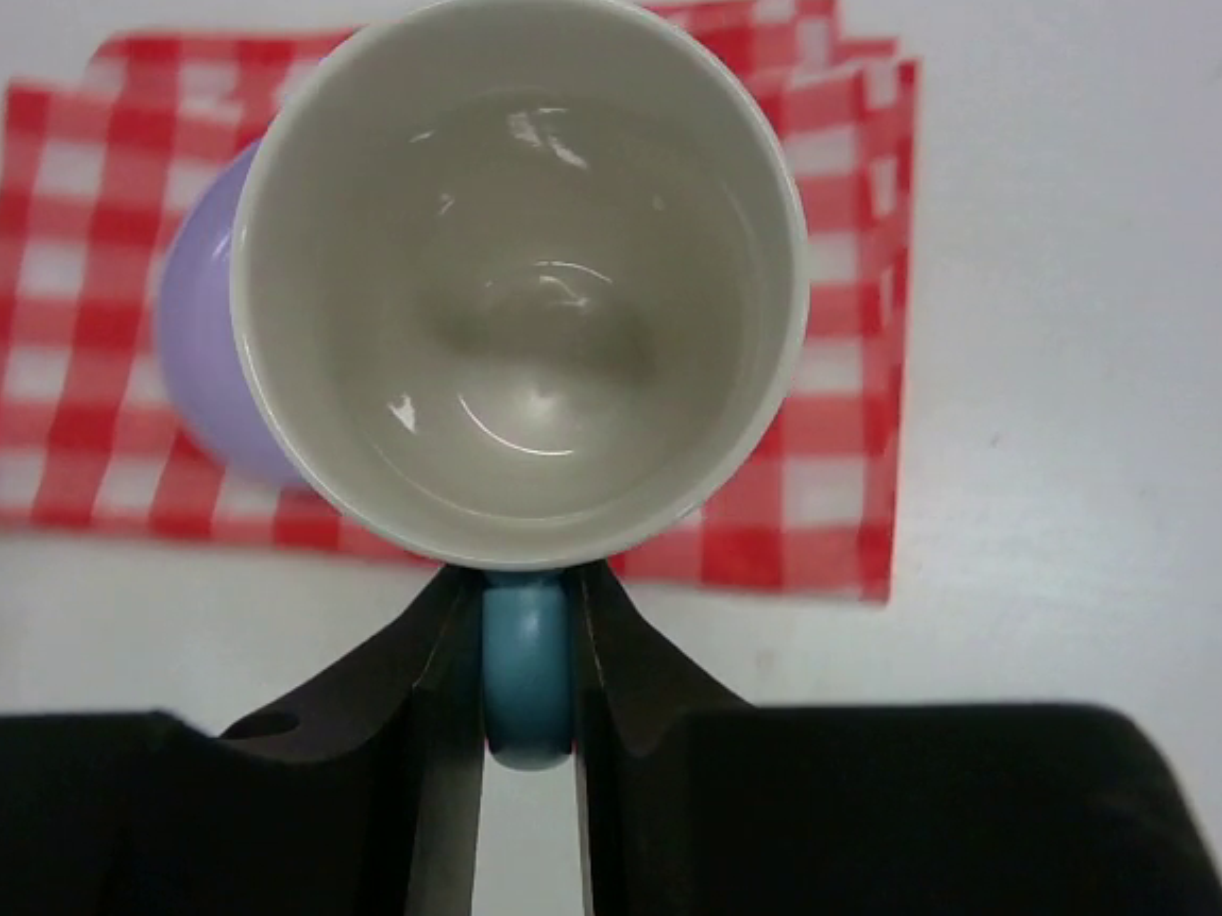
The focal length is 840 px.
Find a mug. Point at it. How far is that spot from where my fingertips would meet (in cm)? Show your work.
Where the fingertips would meet: at (531, 563), depth ≈ 14.9 cm
Mug: at (521, 236), depth ≈ 15.9 cm
Forward = object depth − fingertip depth = 15.9 − 14.9 = 1.0 cm
Right of the fingertips ≈ -0.2 cm
Down from the fingertips ≈ -6.0 cm
Total distance = √(forward² + right² + down²) = √(1.0² + (-0.2)² + (-6.0)²) = 6.1 cm
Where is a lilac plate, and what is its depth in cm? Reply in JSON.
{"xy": [196, 341], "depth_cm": 41.2}
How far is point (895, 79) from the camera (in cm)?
40.0
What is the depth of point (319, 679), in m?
0.087
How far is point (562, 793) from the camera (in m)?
0.350
